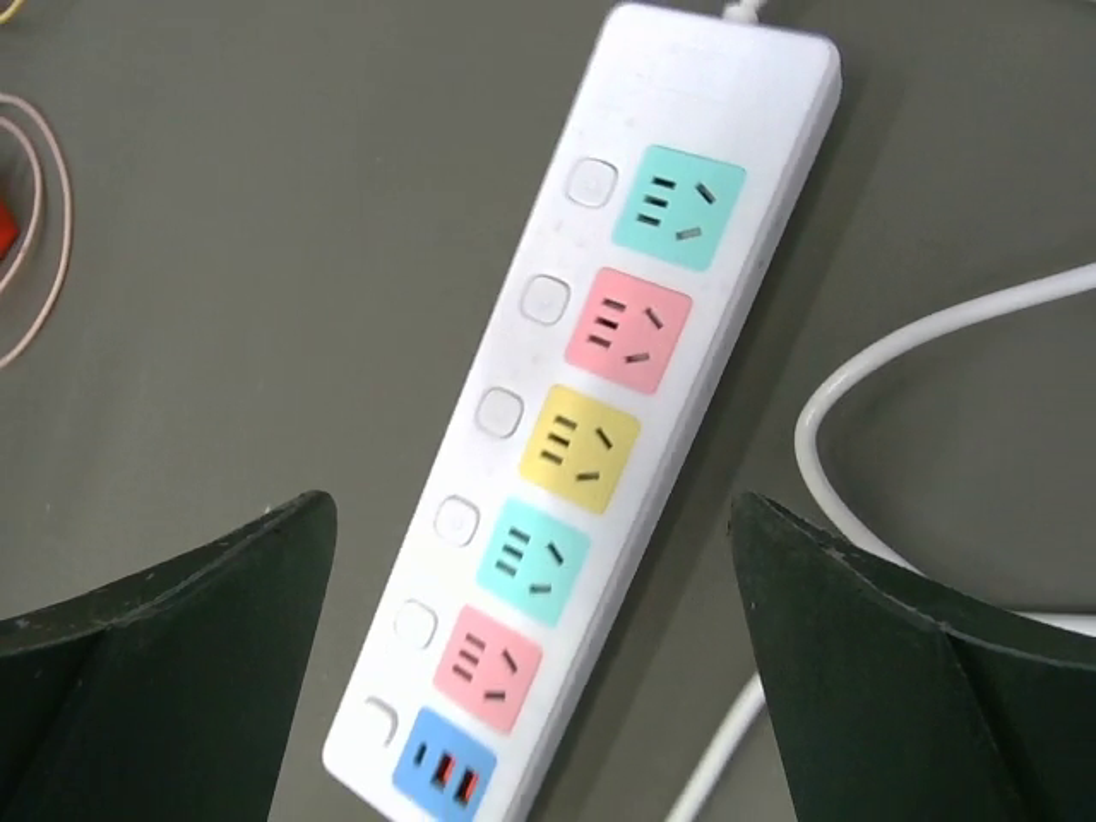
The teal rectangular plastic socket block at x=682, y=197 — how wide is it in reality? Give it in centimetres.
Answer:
Approx. 3.3 cm.
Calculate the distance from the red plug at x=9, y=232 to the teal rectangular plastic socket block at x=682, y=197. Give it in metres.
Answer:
Approx. 0.390 m.
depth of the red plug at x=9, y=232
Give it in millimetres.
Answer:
Approx. 379 mm.
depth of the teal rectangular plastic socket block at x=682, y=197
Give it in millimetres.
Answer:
Approx. 211 mm.
